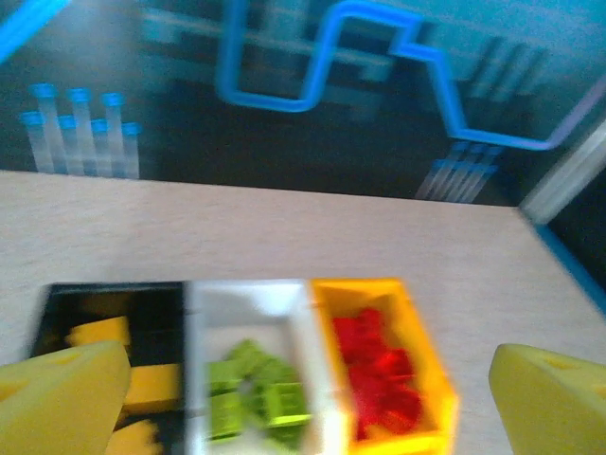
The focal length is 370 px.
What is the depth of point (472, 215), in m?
0.719
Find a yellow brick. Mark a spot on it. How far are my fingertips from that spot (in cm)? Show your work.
Where the fingertips would meet: at (307, 362), depth ≈ 9.3 cm
Yellow brick: at (154, 392), depth ≈ 32.0 cm
Forward = object depth − fingertip depth = 32.0 − 9.3 = 22.7 cm
Right of the fingertips ≈ -13.1 cm
Down from the fingertips ≈ 11.1 cm
Total distance = √(forward² + right² + down²) = √(22.7² + (-13.1)² + 11.1²) = 28.5 cm
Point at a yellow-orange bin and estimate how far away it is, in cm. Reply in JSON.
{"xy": [337, 298], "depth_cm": 41.8}
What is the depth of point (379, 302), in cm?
44.9
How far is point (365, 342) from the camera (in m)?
0.410
